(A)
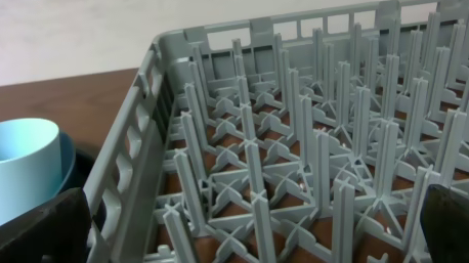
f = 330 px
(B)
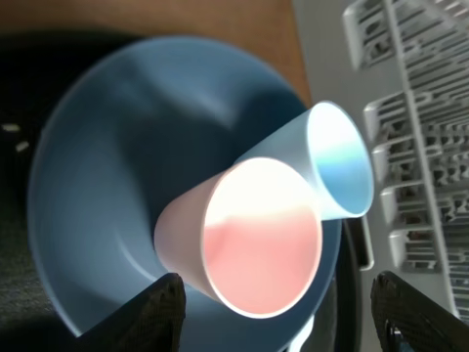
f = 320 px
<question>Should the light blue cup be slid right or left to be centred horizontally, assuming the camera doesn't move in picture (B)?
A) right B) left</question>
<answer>B</answer>
